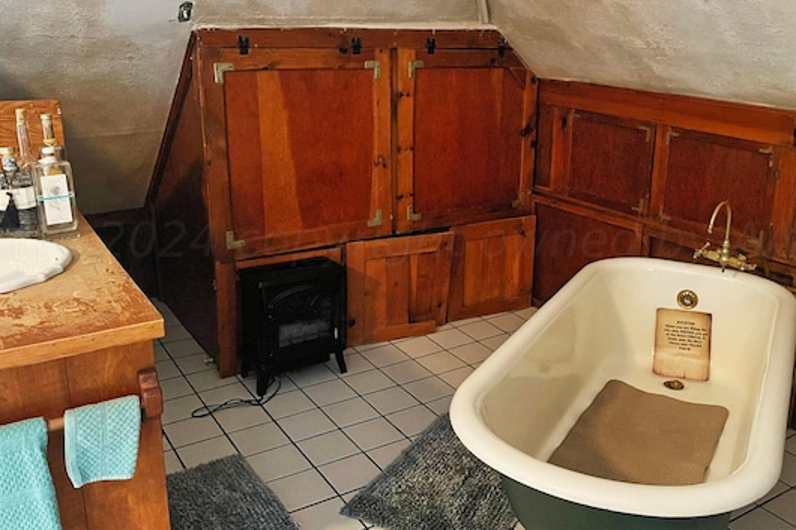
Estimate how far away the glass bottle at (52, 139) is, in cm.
233.8
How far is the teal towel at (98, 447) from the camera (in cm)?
163.0
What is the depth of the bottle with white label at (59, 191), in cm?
222.7
